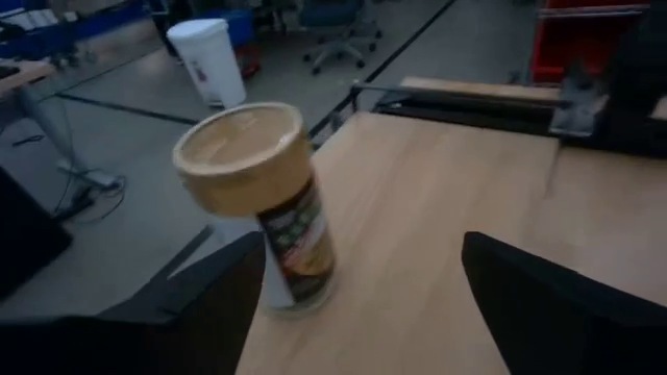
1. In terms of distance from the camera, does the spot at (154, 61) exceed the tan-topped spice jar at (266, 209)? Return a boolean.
True
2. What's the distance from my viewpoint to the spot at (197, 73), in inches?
102.2 inches.
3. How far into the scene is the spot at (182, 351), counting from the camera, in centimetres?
6.0 centimetres.
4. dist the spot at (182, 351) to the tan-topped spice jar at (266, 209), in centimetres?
8.3 centimetres.
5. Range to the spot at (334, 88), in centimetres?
267.5 centimetres.
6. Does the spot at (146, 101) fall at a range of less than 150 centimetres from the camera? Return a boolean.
False
